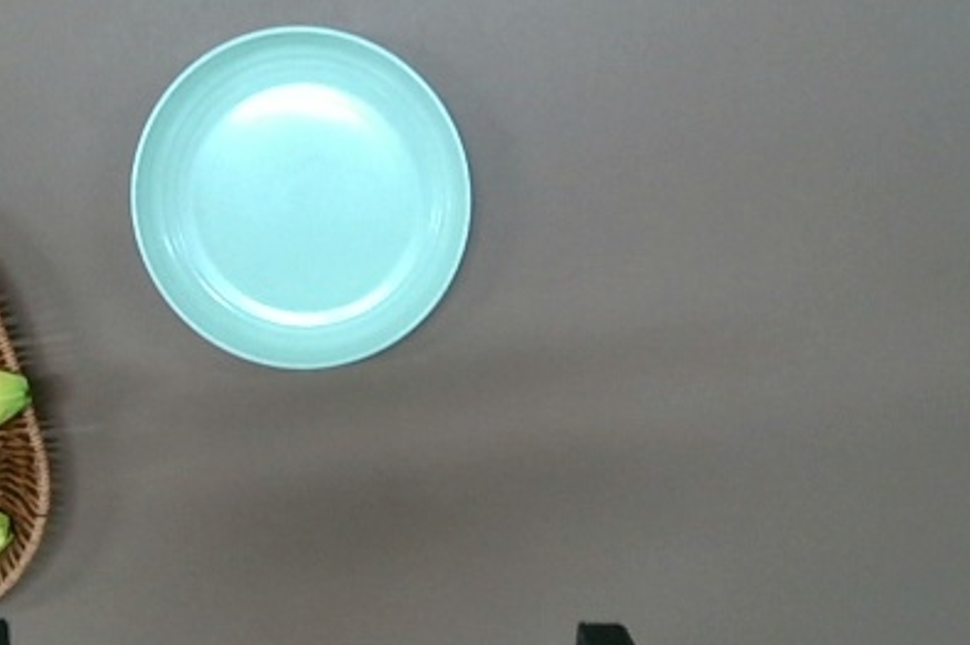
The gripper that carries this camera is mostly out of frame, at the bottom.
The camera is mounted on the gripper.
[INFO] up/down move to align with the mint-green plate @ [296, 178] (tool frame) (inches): 3.4 up
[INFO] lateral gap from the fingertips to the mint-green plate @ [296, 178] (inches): 1.0 left
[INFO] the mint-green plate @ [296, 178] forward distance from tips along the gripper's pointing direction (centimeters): 41.4
